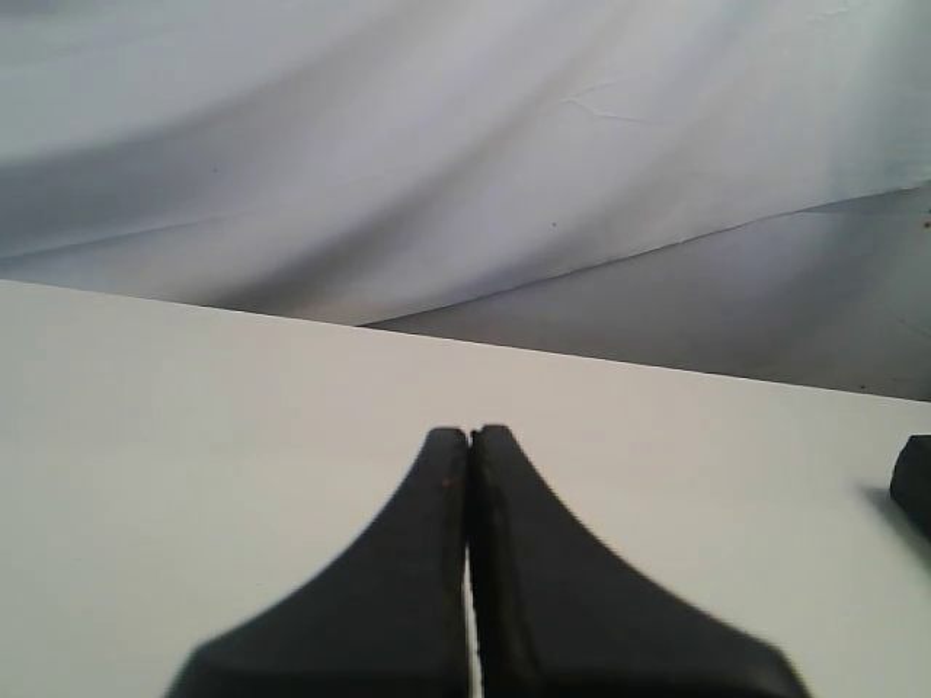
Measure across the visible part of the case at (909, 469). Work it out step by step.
True span ≈ 6.3 cm
Edge pixels: (909, 436), (909, 522)
Span in the image = 522 − 436 = 86 px
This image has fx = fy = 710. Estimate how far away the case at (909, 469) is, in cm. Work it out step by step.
Depth = focal length × true span / span in the image = 710 × 6.3 / 86 = 52.0 cm
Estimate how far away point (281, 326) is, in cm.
66.2
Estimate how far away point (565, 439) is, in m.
0.555
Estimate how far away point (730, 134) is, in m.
0.858
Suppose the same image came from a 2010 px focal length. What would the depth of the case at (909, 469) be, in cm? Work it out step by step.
Depth = focal length × true span / span in the image = 2010 × 6.3 / 86 = 147.2 cm
